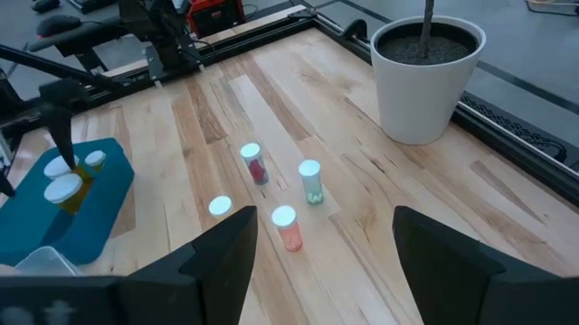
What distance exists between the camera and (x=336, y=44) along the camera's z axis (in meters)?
0.69

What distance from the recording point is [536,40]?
6.835ft

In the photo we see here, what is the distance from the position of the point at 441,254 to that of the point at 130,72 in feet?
2.79

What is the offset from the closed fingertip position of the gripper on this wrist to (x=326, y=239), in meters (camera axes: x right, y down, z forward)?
(0.027, 0.070, 0.248)

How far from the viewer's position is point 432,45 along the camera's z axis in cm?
39.4

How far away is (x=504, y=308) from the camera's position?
2.19 inches

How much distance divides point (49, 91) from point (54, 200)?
0.461 ft

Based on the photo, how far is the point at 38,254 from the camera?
33.3 cm

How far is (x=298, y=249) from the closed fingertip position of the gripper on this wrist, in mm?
257

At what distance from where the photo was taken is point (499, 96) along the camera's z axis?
1.76 m

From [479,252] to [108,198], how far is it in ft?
1.52

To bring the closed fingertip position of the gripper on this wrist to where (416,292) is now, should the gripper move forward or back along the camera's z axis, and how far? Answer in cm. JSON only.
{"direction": "back", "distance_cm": 1.9}

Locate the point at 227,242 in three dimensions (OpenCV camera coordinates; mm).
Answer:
(-18, 21, 79)

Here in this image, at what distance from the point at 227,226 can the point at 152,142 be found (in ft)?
1.72

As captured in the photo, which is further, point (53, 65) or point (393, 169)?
point (53, 65)

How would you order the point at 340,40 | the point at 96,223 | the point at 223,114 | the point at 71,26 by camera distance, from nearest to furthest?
the point at 96,223 → the point at 223,114 → the point at 340,40 → the point at 71,26

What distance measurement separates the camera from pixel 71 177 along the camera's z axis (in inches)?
15.88

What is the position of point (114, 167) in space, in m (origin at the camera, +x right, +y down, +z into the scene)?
(-0.267, 0.002, 0.435)

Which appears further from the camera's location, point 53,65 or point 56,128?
point 53,65

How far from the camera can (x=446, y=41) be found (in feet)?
1.29

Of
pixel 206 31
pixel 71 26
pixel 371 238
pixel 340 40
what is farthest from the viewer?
pixel 206 31

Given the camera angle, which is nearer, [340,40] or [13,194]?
[13,194]

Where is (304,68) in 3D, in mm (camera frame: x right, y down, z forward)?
(20, -214, 646)

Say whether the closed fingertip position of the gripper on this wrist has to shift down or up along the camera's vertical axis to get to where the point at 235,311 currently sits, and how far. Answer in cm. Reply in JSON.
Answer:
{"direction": "down", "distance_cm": 2.5}

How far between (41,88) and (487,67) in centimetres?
233.9

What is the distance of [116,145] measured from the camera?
446mm
